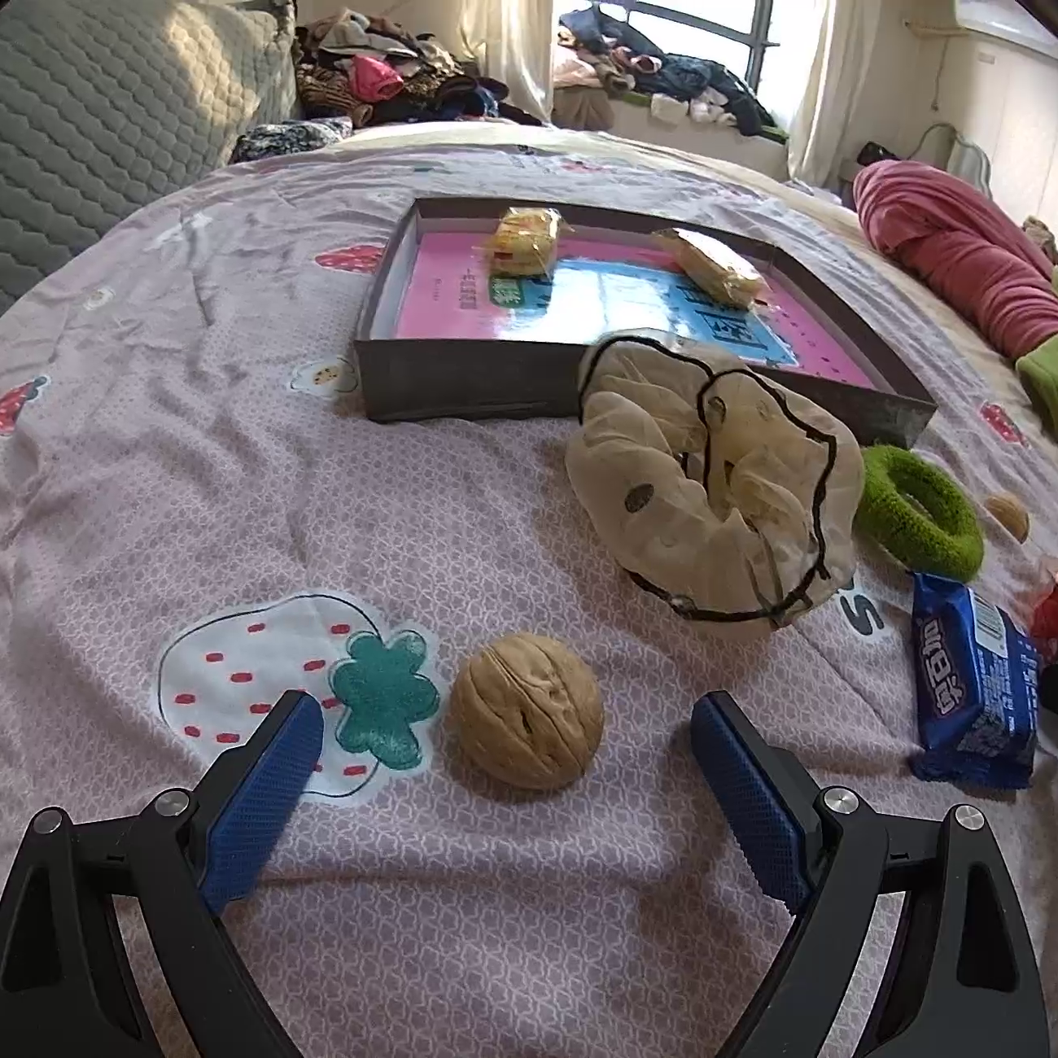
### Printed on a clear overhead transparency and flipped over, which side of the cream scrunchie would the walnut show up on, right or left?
right

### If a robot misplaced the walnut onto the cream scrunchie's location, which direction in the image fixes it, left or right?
left

